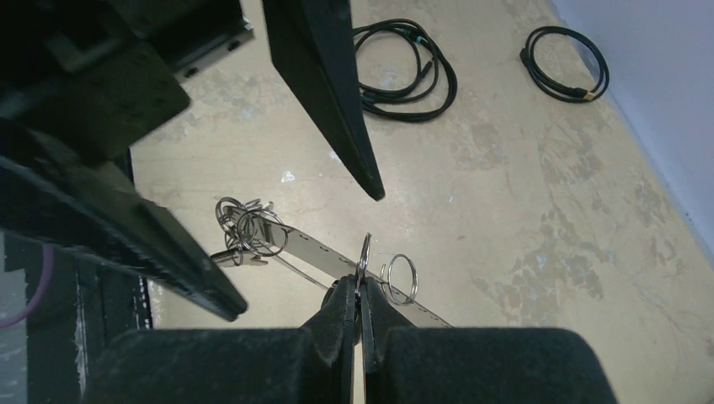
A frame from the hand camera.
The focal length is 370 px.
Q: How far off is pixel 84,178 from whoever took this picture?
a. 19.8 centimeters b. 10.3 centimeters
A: b
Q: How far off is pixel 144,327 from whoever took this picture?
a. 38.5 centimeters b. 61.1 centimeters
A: a
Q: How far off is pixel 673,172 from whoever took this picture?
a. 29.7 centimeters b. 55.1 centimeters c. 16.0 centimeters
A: b
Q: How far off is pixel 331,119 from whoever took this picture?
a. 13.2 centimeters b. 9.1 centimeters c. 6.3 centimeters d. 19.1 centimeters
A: a
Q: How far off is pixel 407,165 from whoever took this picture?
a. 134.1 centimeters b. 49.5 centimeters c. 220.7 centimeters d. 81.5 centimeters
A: b
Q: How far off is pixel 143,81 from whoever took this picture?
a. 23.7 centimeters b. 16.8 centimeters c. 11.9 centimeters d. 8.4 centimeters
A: c
